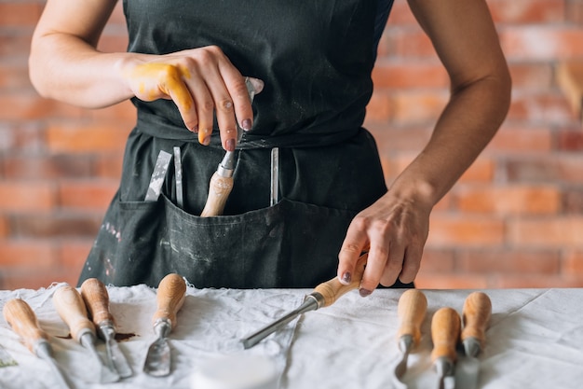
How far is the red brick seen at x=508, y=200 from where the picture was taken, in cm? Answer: 276 cm
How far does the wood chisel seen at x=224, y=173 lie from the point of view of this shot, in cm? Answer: 164 cm
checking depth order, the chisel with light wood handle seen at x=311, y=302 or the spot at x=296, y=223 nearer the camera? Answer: The chisel with light wood handle seen at x=311, y=302
